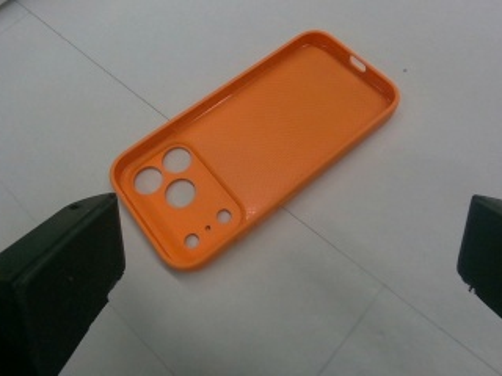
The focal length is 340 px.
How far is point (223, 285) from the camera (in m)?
0.165
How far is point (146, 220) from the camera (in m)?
0.179
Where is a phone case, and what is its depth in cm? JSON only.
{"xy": [256, 144], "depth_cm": 19.1}
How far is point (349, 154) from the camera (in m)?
0.186
